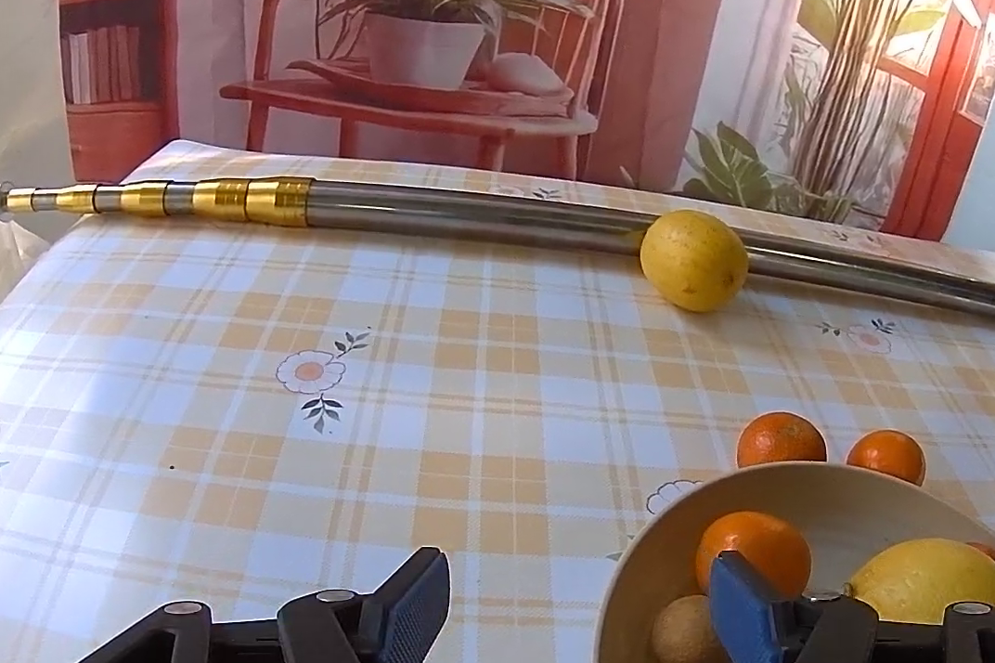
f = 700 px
Input: Suppose the large yellow citrus seen at (921, 577) is dragged straight away from the small lemon seen at (693, 258). Which way does it move in the camera's view, right or left?
[1] right [2] left
Output: [1]
Input: To touch the small lemon seen at (693, 258) and then the large yellow citrus seen at (921, 577), should the gripper travel to the left or right?
[1] left [2] right
Output: [2]
Input: To make 'the large yellow citrus seen at (921, 577) is ___ the camera than the small lemon seen at (693, 258)' true, which would you put in the blank, farther from or closer to?
[1] closer to [2] farther from
Output: [1]
Input: Does the small lemon seen at (693, 258) fail to be farther from the camera than the large yellow citrus seen at (921, 577)?
[1] yes [2] no
Output: [2]
